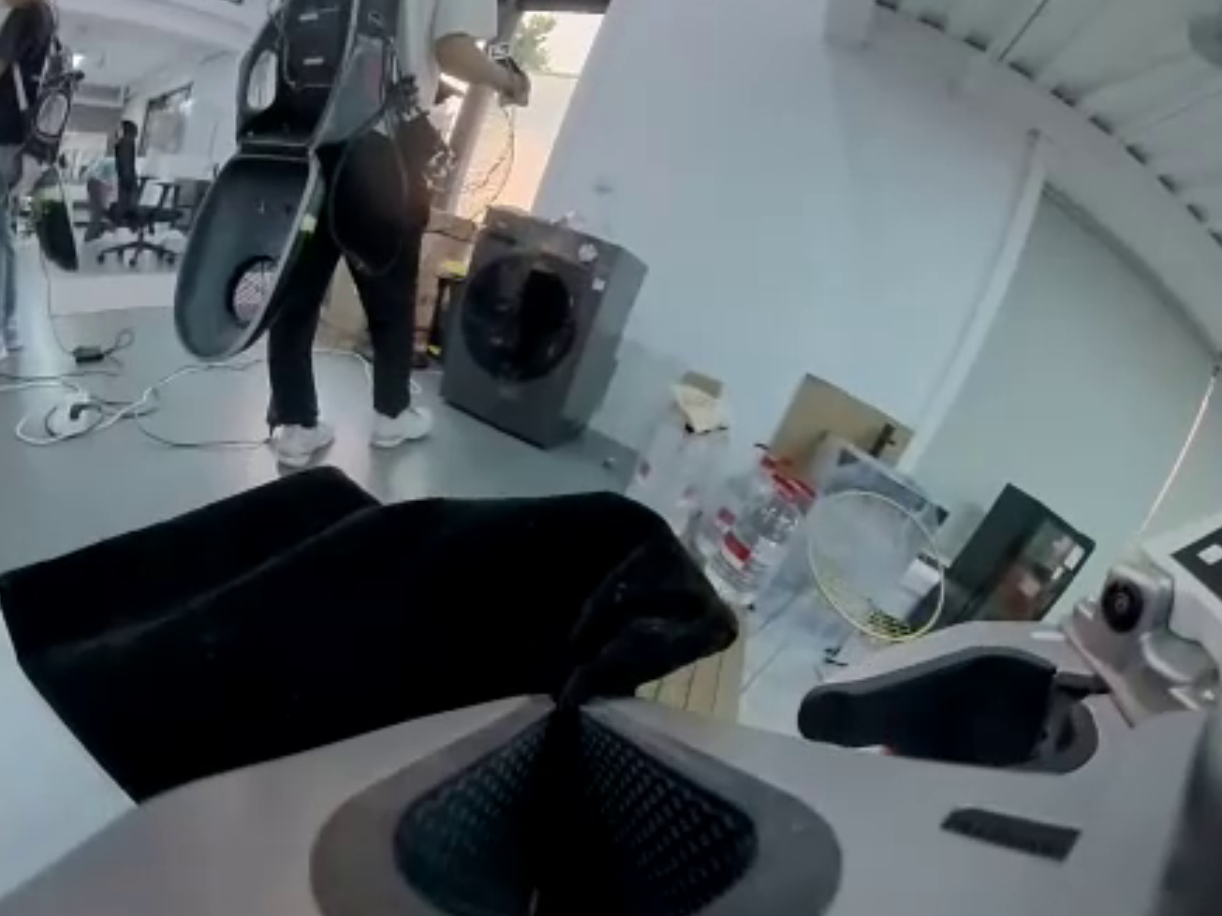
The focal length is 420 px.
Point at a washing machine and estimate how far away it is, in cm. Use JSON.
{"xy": [543, 304], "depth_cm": 154.1}
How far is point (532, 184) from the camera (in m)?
2.35
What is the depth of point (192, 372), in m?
1.28
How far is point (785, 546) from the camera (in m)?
1.53
